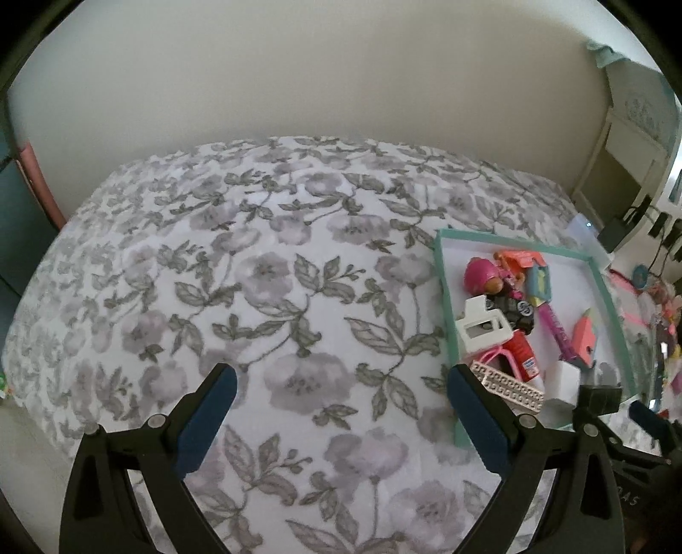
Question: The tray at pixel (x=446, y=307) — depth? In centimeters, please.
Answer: Around 24.7 centimeters

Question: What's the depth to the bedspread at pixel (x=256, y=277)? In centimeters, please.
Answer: Around 28.3 centimeters

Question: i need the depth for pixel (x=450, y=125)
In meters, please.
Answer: Around 0.440 meters

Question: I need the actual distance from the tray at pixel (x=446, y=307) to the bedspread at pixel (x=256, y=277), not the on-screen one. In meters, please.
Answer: Around 0.205 meters

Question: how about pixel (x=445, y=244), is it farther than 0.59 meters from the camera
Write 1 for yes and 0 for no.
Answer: 0

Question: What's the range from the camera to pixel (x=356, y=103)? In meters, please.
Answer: Around 0.440 meters

